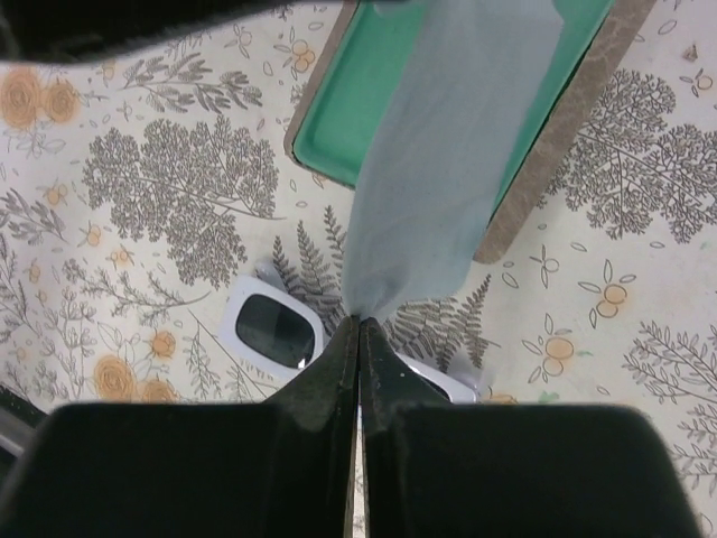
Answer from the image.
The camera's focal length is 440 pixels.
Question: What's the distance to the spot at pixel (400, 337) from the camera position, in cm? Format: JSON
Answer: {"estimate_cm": 24.3}

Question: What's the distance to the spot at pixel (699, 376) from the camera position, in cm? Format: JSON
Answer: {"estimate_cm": 19.9}

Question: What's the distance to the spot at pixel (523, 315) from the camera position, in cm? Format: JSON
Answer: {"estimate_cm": 22.1}

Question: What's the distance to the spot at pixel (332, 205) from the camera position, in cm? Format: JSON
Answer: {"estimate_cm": 24.9}

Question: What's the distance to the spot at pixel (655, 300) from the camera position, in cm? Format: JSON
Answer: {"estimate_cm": 20.2}

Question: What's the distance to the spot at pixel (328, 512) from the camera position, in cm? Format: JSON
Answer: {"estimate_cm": 6.0}

